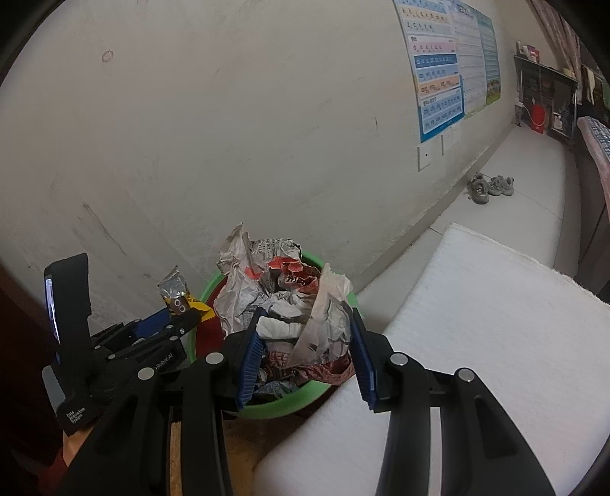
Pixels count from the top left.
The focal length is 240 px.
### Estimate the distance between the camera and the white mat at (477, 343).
8.1 in

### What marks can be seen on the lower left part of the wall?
There are dark scuffs and smudges on the pale wall.

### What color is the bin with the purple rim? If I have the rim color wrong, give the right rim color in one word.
Green

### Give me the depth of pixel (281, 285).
5.0 in

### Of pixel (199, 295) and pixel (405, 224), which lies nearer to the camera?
pixel (199, 295)

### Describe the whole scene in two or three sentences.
A bin filled with crumpled paper stands against a pale wall, with black gripper parts in the foreground and a white padded surface to the right. A second gripper at the left is near a small shiny wrapper. Farther back, there are posters on the wall, a pair of shoes on the tiled floor and a dark shelf or small table.

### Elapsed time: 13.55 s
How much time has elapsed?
13.55 seconds

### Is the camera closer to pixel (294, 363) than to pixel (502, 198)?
yes

